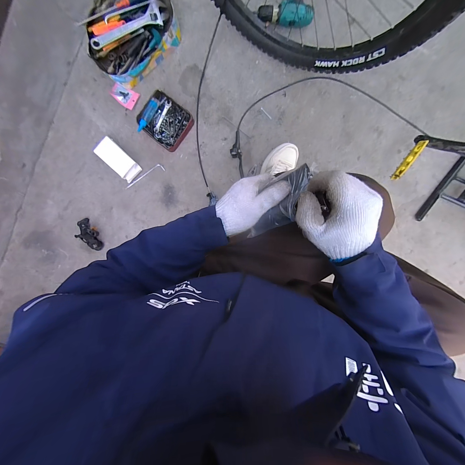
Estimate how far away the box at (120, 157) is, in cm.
76.5
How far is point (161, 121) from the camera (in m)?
0.729
